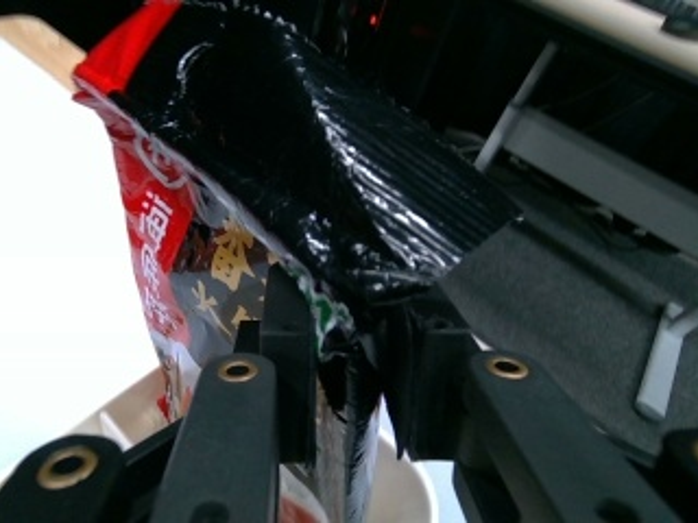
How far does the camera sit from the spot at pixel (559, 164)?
about 152.2 cm
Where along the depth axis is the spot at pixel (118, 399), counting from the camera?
about 21.6 cm
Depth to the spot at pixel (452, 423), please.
about 7.8 cm
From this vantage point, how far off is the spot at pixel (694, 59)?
about 88.9 cm
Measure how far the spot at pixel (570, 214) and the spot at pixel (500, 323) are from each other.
about 76.0 cm
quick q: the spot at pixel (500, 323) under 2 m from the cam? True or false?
true
